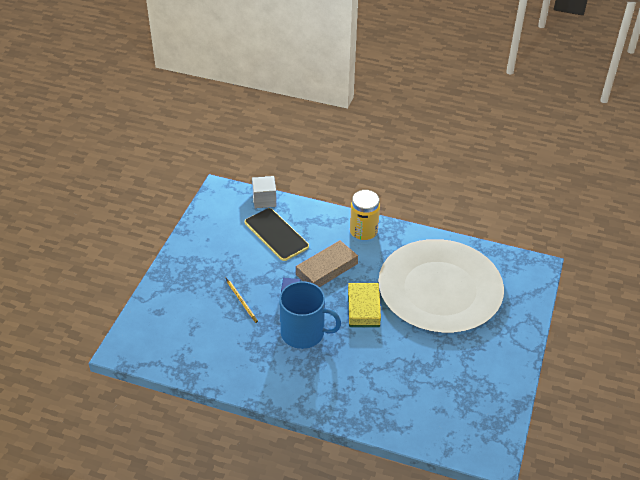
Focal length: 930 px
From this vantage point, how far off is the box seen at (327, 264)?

2.00 meters, roughly.

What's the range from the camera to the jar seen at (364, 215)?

Somewhere near 2.03 meters.

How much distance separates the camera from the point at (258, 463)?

It's 2.43 meters away.

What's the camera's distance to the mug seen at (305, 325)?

The camera is 1.82 meters from the mug seen at (305, 325).

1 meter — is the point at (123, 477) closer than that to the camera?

Nope.

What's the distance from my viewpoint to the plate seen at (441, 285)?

1.99 meters.

